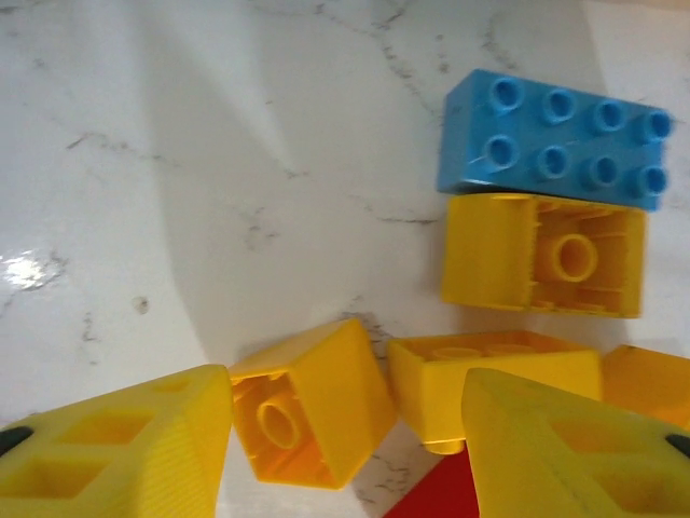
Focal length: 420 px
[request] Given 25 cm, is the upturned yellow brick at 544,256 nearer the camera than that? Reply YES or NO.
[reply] YES.
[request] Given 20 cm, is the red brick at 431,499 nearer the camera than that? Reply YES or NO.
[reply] YES.
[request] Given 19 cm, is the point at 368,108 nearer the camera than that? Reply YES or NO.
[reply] YES.
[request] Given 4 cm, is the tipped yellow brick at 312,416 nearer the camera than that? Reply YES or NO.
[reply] NO.
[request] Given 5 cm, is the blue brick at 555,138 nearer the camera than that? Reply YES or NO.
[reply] NO.
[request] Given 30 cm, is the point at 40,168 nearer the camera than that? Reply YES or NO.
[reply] YES.
